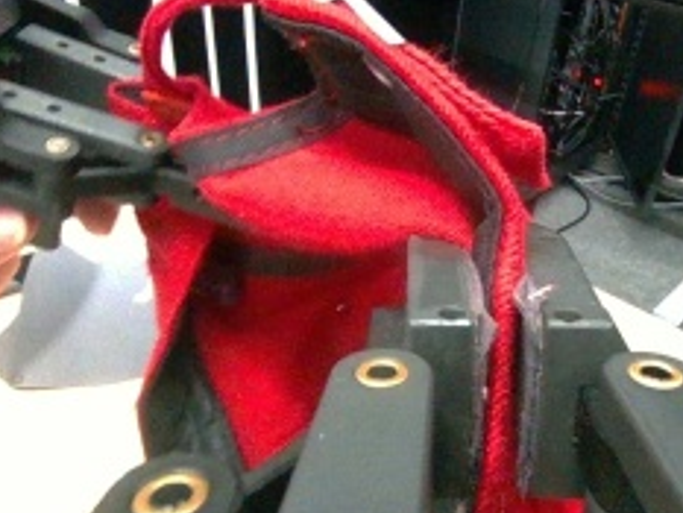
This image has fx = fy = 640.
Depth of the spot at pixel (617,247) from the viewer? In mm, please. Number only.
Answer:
1793
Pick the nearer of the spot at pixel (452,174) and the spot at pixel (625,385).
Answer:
spot at pixel (625,385)
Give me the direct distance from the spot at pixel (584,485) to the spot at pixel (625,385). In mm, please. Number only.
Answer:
19
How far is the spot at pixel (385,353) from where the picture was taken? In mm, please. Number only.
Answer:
74
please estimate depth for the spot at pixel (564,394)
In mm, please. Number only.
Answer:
77
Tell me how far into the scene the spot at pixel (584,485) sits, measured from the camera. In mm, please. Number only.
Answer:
78
